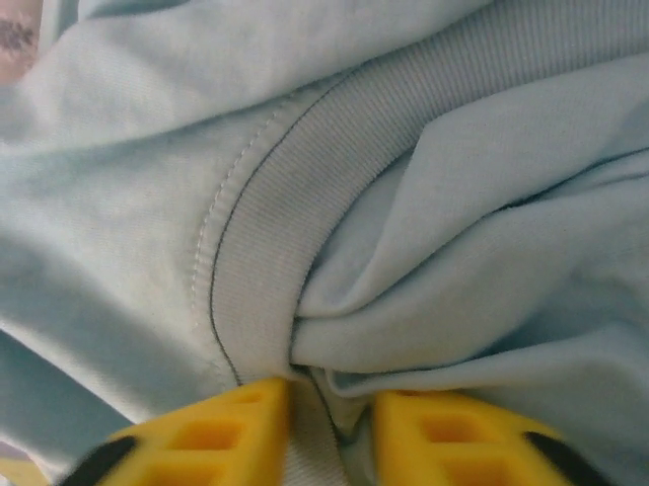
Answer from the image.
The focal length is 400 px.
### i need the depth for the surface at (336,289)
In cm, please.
Roughly 6.9 cm.

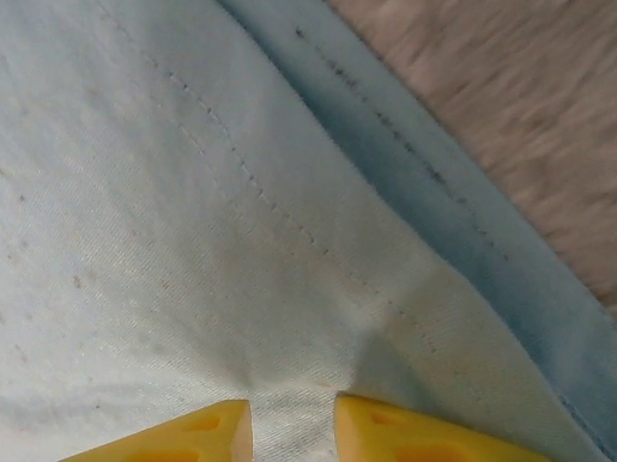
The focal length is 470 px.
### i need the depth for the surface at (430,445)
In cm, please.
Roughly 7.1 cm.

